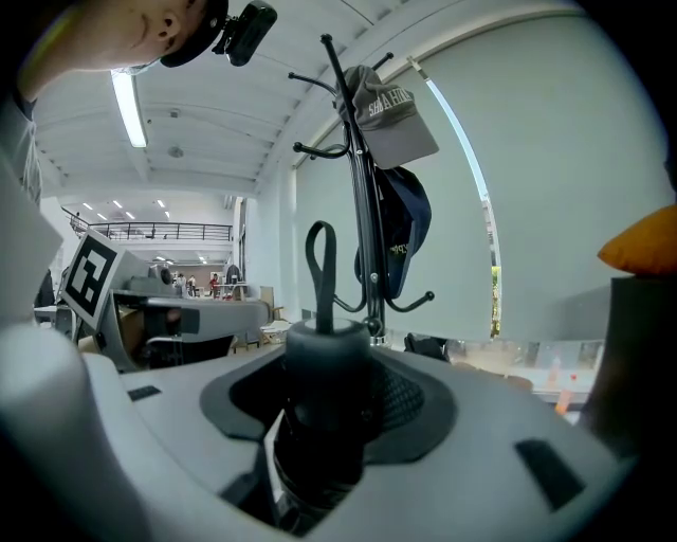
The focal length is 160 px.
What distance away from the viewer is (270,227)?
2.024 metres

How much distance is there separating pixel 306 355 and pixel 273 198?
2.274m

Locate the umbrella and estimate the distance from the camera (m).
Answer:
(323, 371), 0.076 m

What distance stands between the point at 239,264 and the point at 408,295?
3.415 metres

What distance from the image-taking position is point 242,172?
7.245 feet

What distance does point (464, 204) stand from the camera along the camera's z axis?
585mm

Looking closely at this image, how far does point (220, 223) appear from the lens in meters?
3.369

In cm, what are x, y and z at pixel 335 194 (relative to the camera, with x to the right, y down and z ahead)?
(2.5, -65.2, 128.2)

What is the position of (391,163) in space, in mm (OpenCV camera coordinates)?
(101, -183, 234)

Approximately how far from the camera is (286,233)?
1826 millimetres

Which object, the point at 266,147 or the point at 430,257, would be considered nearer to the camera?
the point at 430,257

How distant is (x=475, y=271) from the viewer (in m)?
0.569

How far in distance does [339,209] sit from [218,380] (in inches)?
52.09

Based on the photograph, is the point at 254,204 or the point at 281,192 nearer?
the point at 281,192

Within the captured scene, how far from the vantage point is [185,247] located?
2881 millimetres

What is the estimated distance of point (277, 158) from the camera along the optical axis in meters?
1.879

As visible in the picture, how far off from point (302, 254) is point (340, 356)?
1.733 metres

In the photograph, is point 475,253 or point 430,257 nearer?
point 475,253
